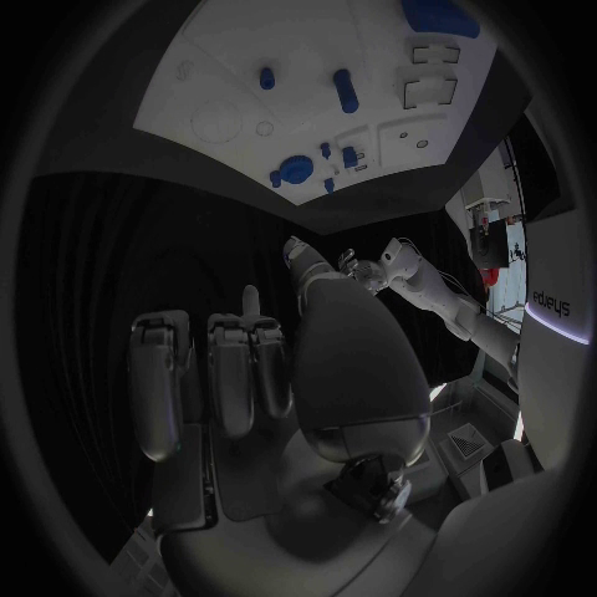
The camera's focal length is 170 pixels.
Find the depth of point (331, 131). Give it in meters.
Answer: about 0.195 m
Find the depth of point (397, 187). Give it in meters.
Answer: about 0.373 m
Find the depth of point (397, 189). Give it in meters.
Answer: about 0.387 m
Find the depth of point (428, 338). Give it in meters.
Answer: about 1.065 m
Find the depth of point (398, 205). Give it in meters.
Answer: about 0.497 m
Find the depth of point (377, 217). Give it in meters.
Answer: about 0.612 m
